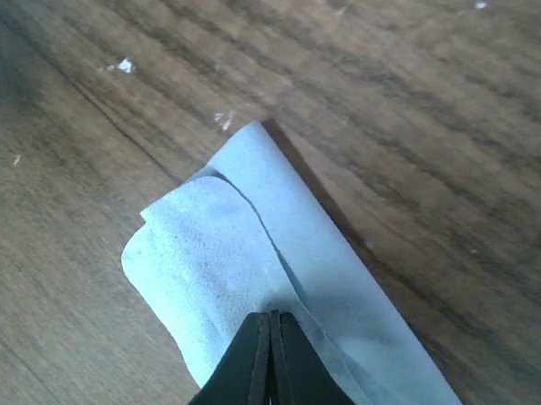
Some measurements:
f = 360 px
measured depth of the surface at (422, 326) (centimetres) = 9
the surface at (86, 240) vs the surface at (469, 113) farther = surface at (86, 240)
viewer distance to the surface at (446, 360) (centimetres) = 9
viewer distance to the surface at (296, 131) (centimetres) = 9
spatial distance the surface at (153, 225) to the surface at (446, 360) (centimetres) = 9
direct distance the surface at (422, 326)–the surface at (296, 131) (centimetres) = 6
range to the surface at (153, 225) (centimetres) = 10
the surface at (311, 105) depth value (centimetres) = 9
